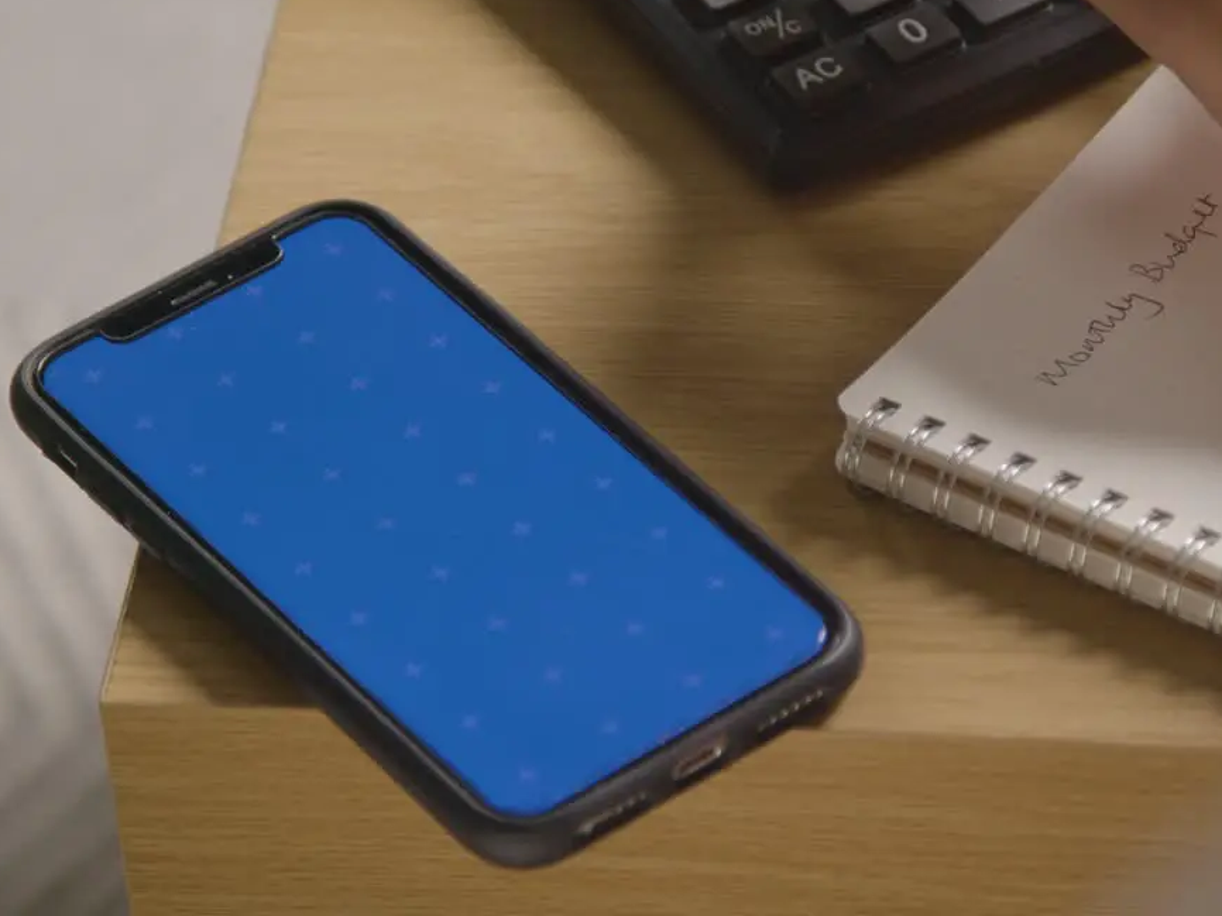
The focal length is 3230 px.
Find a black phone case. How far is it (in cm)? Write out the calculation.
Position in the image: (343, 692)
Opposite edges: (26, 360), (748, 750)
Size in pixels = √((748 - 26)² + (750 - 360)²) = 821 px
True size ≈ 14.9 cm
Depth = focal length · true size / size in pixels = 3230 · 14.9 / 821 = 58.6 cm
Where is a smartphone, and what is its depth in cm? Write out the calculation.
Position in the image: (438, 528)
Opposite edges: (105, 311), (755, 744)
Size in pixels = √((755 - 105)² + (744 - 311)²) = 781 px
True size ≈ 14.6 cm
Depth = focal length · true size / size in pixels = 3230 · 14.6 / 781 = 60.4 cm
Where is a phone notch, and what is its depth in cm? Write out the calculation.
Position in the image: (194, 287)
Opposite edges: (103, 336), (278, 244)
Size in pixels = √((278 - 103)² + (336 - 244)²) = 198 px
True size ≈ 3.9 cm
Depth = focal length · true size / size in pixels = 3230 · 3.9 / 198 = 63.6 cm
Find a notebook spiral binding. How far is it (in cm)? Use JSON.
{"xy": [1139, 544], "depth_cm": 60.6}
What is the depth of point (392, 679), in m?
0.583
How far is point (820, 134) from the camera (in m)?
0.680
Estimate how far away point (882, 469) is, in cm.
62.4
